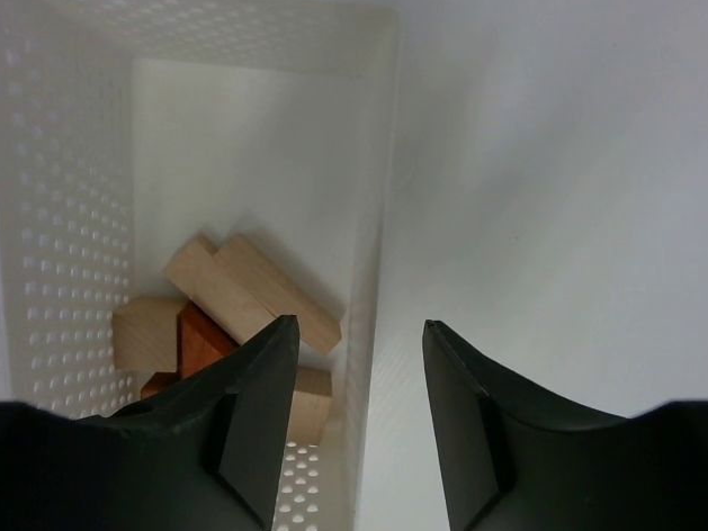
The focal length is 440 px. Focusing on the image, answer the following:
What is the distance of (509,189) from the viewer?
0.240 metres

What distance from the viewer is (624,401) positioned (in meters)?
0.270

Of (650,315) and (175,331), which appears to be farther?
(650,315)

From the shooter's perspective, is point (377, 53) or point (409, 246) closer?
point (377, 53)

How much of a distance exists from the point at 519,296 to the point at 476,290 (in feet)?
0.085

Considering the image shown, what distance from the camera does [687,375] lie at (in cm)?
26.9

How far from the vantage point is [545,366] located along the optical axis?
26.2cm

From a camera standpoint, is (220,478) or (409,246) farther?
(409,246)

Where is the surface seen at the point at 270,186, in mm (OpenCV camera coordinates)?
(-43, -41, 232)

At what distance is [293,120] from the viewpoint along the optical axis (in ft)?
0.742

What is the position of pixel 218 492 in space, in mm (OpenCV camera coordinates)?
(-23, 38, 74)

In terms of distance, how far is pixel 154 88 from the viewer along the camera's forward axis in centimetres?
21.9

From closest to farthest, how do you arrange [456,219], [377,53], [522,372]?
1. [377,53]
2. [456,219]
3. [522,372]

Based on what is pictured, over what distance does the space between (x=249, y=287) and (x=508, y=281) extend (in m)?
0.143

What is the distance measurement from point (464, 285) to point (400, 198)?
0.061m

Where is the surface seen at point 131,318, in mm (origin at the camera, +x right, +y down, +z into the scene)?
(-111, 27, 222)

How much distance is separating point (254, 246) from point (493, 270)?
0.132m

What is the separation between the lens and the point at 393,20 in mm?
217

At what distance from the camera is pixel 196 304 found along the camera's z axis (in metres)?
0.228

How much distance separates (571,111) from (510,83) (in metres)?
0.037

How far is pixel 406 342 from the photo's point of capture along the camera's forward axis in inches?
9.99

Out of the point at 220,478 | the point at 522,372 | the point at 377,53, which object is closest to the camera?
the point at 220,478

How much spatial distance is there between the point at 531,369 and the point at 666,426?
0.808ft
